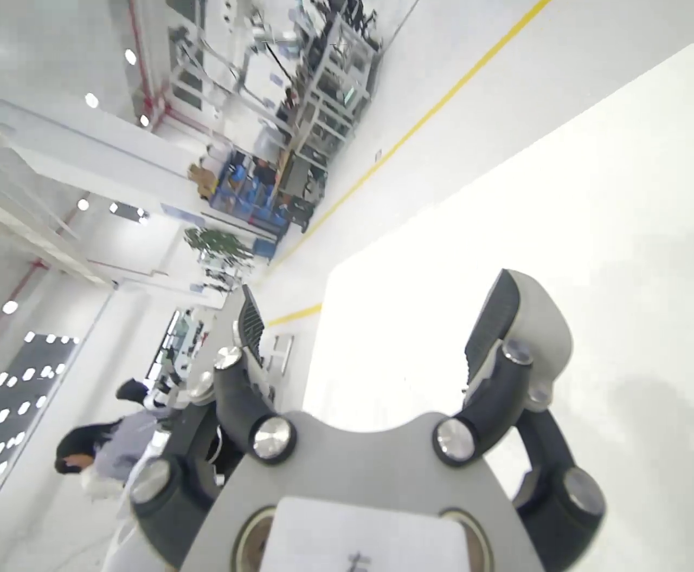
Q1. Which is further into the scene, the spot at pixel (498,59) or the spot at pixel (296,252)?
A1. the spot at pixel (296,252)

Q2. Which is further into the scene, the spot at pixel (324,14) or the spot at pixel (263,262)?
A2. the spot at pixel (263,262)

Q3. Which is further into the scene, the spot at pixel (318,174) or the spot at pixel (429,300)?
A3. the spot at pixel (318,174)

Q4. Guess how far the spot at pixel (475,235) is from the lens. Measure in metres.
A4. 0.44 m

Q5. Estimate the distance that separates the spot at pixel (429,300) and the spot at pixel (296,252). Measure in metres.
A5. 3.91 m

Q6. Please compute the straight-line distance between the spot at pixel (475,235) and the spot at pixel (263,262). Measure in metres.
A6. 5.86 m

